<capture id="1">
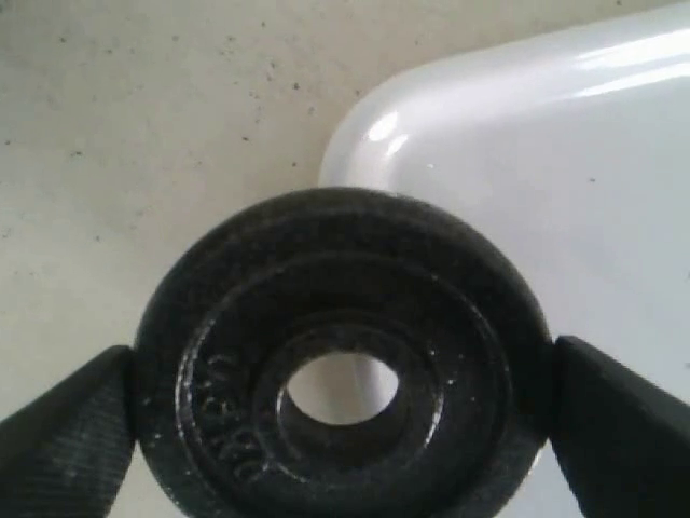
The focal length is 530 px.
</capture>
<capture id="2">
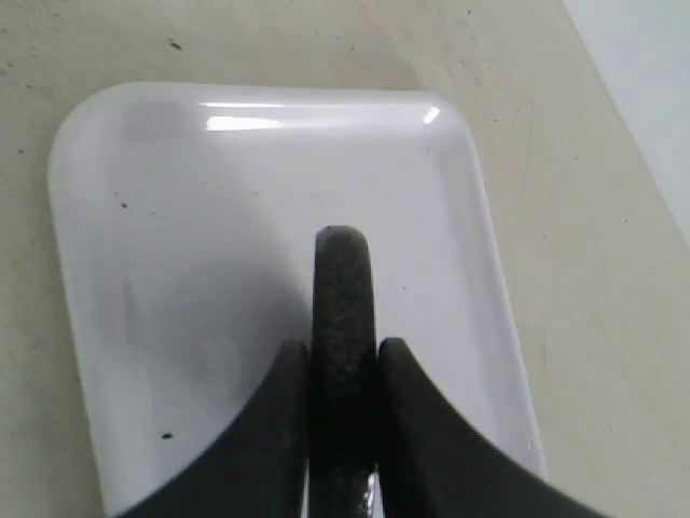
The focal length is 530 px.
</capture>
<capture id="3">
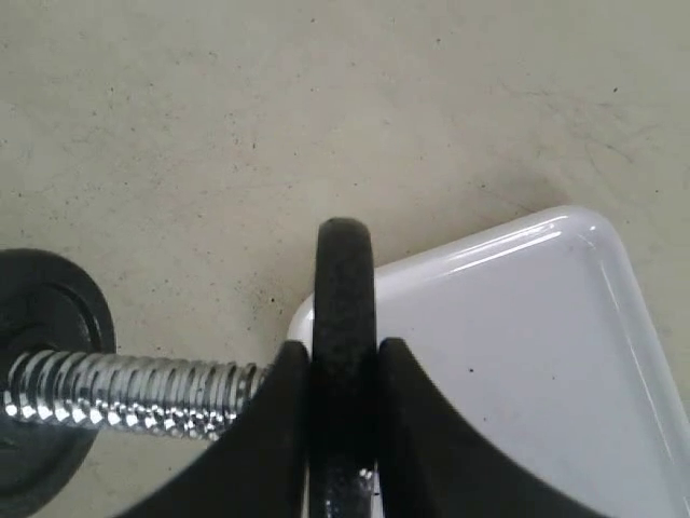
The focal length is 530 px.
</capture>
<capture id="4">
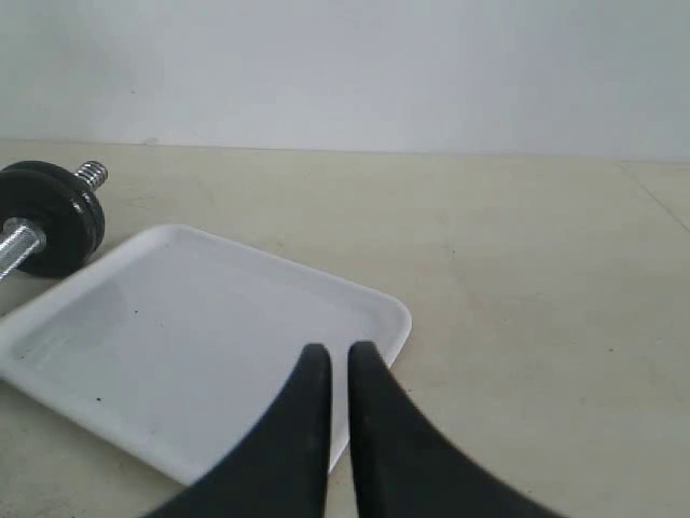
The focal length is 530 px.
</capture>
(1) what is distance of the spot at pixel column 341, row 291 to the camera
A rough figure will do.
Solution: 423 millimetres
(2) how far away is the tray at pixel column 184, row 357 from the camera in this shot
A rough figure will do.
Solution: 362 millimetres
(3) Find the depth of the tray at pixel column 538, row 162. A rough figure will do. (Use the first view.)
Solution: 138 millimetres
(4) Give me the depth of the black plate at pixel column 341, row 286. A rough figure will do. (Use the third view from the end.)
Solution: 107 millimetres
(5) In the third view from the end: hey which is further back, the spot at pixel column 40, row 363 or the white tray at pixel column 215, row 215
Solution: the white tray at pixel column 215, row 215
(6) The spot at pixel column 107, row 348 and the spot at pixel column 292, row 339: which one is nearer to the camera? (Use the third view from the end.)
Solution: the spot at pixel column 107, row 348
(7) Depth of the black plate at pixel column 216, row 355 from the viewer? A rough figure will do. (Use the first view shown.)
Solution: 97 millimetres
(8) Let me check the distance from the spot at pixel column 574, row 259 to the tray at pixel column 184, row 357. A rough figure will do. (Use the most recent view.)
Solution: 341 millimetres
